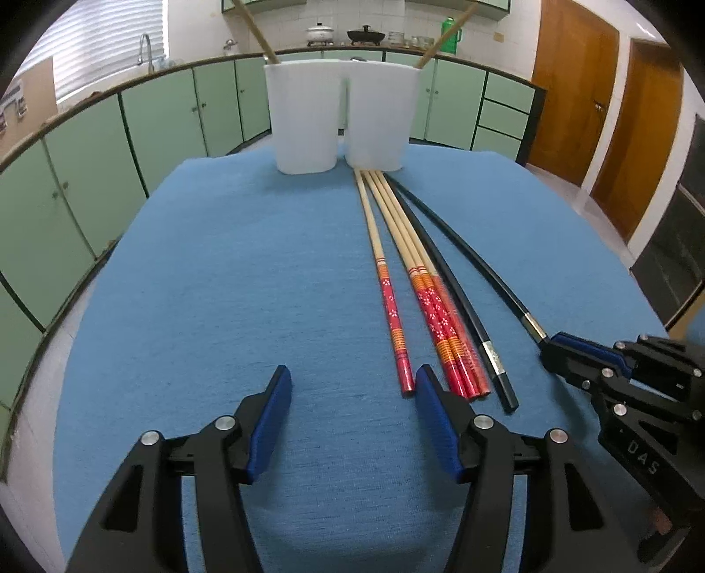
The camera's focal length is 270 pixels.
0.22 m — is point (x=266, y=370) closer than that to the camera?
yes
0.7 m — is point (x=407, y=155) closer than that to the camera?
yes
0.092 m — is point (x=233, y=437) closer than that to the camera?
yes
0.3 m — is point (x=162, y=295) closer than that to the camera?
yes
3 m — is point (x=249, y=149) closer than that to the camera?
yes
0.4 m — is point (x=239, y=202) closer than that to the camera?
yes
